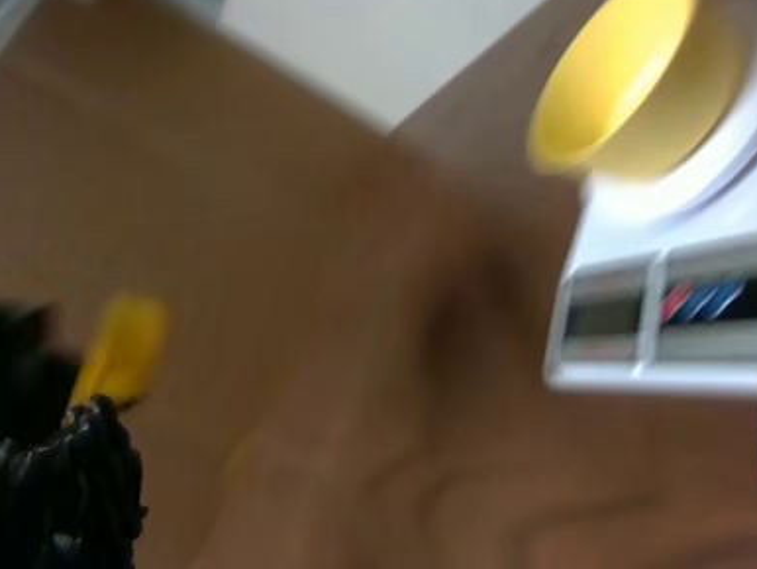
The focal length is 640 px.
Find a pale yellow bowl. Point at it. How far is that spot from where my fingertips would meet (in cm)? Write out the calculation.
Where the fingertips would meet: pixel (427, 445), depth ≈ 9.5 cm
Pale yellow bowl: pixel (603, 99), depth ≈ 37.4 cm
Forward = object depth − fingertip depth = 37.4 − 9.5 = 27.9 cm
Right of the fingertips ≈ 10.3 cm
Down from the fingertips ≈ -10.1 cm
Total distance = √(forward² + right² + down²) = √(27.9² + 10.3² + (-10.1)²) = 31.4 cm
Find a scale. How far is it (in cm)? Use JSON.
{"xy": [691, 293], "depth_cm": 28.4}
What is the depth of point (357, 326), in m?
0.723
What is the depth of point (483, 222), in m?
0.567
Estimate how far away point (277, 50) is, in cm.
107.5
